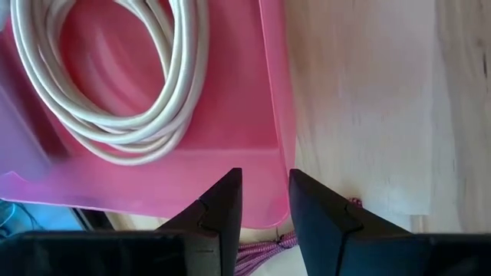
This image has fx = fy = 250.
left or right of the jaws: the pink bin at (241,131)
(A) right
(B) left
(B) left
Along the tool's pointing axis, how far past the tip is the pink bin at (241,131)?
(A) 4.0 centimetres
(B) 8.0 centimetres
(B) 8.0 centimetres
